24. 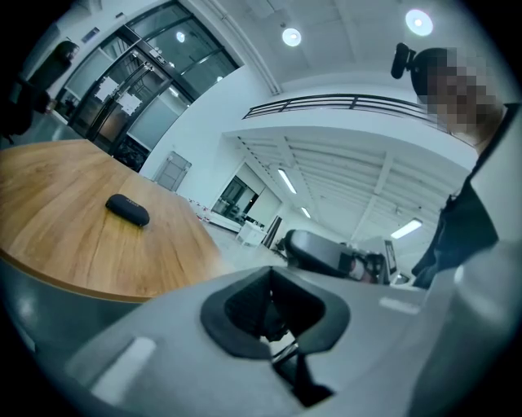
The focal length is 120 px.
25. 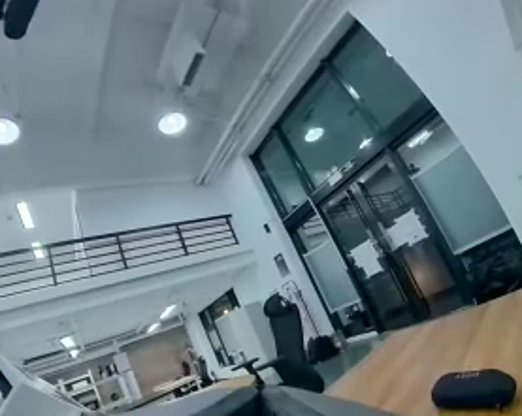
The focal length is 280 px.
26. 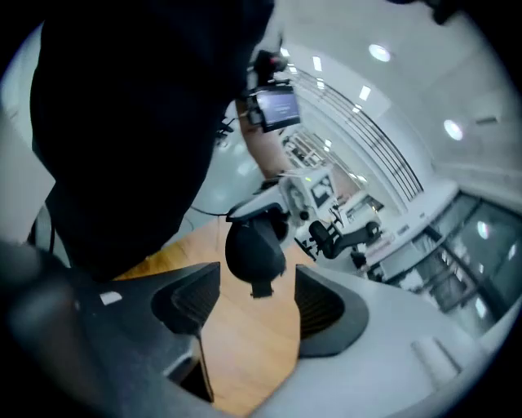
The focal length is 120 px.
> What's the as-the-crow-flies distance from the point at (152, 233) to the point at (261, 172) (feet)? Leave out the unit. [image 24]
13.8
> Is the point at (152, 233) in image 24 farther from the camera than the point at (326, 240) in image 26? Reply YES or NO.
NO
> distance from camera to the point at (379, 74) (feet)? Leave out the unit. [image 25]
12.3
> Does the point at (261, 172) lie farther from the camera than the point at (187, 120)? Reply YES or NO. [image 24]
YES
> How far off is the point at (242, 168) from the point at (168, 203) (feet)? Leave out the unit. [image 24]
12.4
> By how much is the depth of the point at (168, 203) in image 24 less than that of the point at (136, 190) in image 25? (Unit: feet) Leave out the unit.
17.1
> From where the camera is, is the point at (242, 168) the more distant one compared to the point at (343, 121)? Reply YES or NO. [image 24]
YES
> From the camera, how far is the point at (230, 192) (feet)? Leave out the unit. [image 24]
14.3
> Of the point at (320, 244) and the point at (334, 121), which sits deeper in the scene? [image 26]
point at (334, 121)
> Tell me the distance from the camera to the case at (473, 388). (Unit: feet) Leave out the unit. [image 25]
1.1
